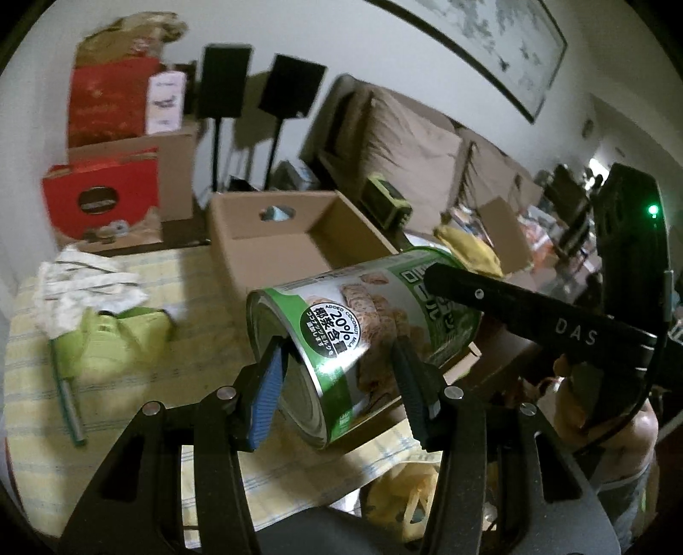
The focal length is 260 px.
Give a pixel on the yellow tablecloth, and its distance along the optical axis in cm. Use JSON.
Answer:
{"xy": [141, 384], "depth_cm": 21.0}

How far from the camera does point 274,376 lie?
94mm

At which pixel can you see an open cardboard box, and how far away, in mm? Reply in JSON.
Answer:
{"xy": [273, 243], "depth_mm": 440}

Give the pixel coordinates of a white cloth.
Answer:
(81, 286)

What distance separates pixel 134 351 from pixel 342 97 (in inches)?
43.06

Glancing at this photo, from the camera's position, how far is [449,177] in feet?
3.583

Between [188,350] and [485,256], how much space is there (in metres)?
1.115

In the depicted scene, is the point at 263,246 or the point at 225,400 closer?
the point at 225,400

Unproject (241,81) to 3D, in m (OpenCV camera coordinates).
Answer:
(-0.262, -0.519, 0.528)

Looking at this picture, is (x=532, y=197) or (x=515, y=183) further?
(x=532, y=197)

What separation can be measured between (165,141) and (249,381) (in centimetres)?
65.1

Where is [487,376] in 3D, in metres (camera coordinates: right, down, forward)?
(0.780, 0.532, 1.160)

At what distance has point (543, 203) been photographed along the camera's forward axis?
189.2 centimetres

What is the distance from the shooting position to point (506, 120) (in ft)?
4.362

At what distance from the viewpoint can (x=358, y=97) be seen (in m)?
0.851

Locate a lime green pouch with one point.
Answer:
(111, 341)

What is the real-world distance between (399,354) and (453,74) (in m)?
1.506

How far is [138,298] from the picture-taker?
0.823 ft

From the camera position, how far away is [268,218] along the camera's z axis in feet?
1.383

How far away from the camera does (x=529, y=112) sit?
4.365ft

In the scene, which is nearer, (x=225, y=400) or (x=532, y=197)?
(x=225, y=400)
